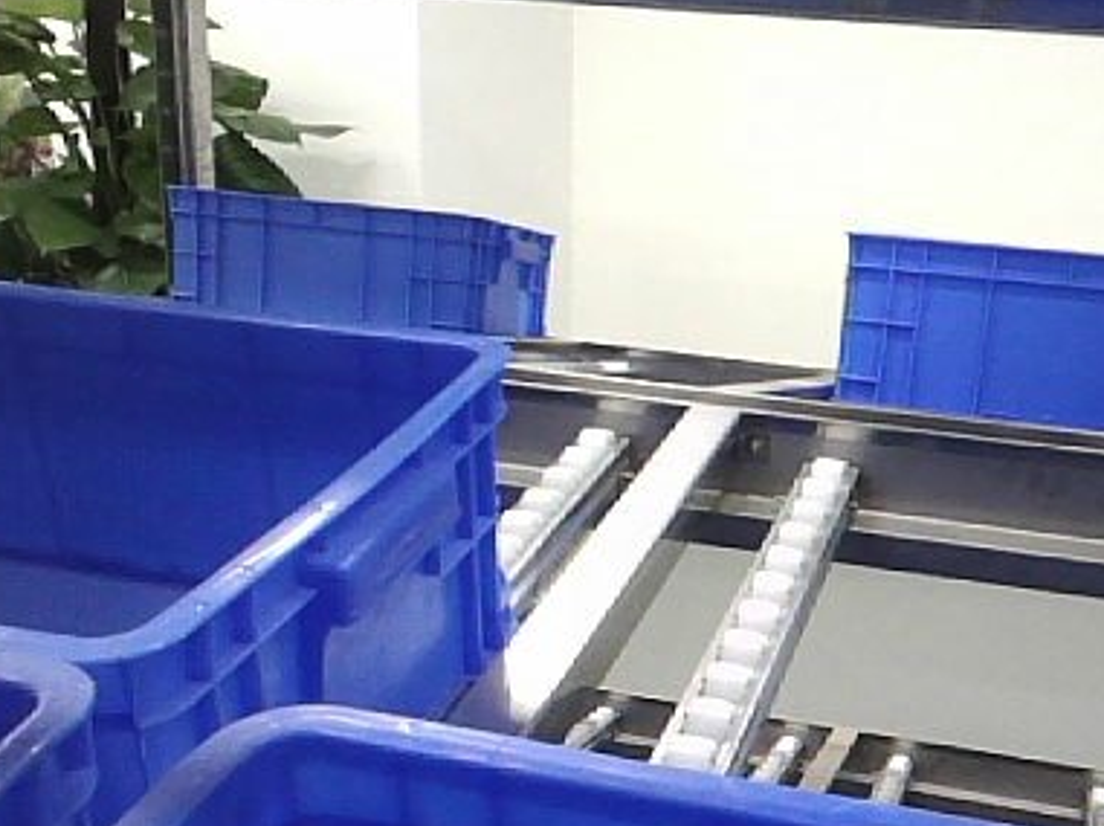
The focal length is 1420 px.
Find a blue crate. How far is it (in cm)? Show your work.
Location: (273, 256)
Opposite edges: (175, 247), (547, 283)
Size in the image = sqrt((547 - 175)^2 + (283 - 247)^2) = 374 px
Physical size: about 49.0 cm
Depth = focal length * physical size / size in the image = 1420 * 49.0 / 374 = 186.0 cm
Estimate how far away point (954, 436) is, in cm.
104.5
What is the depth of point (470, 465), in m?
0.674
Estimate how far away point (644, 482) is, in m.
0.953
